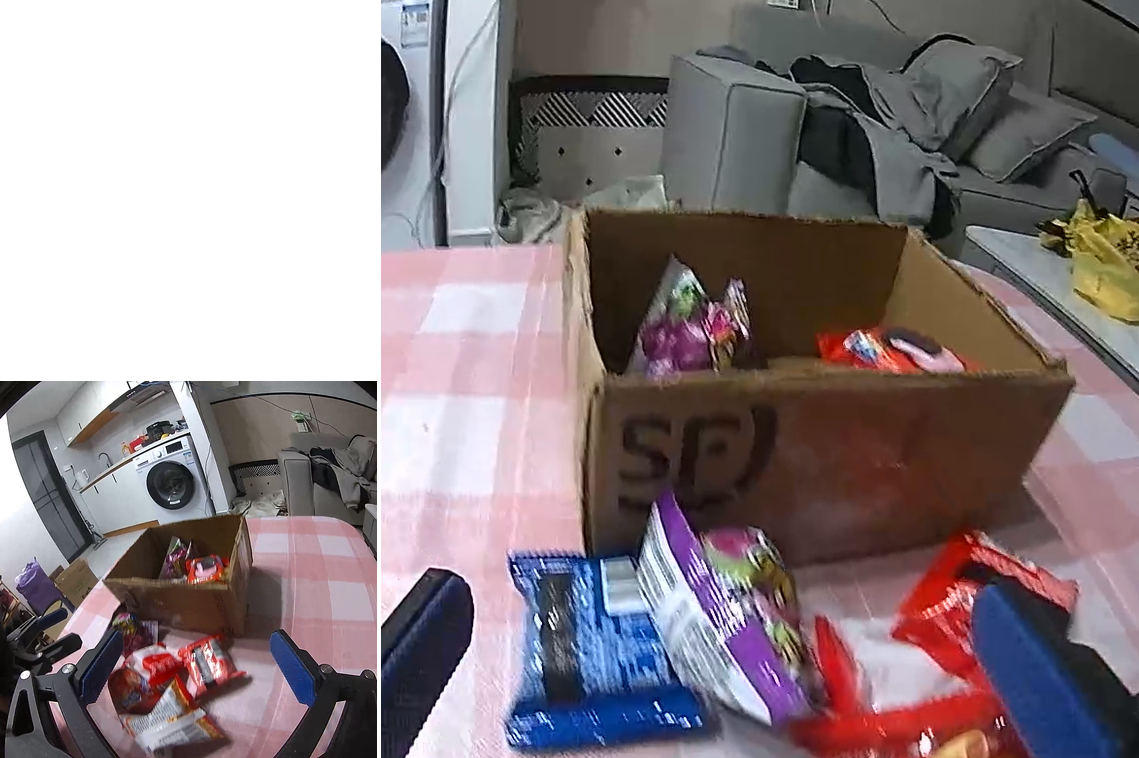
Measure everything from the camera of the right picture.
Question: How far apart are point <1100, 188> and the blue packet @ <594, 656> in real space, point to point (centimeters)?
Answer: 271.2cm

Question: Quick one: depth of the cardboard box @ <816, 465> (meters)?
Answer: 0.287m

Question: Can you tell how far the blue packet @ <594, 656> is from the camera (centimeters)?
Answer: 23.3cm

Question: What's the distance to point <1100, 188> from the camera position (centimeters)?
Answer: 222.5cm

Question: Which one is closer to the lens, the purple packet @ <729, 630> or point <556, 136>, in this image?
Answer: The purple packet @ <729, 630>

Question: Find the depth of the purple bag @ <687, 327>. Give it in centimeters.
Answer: 36.1cm

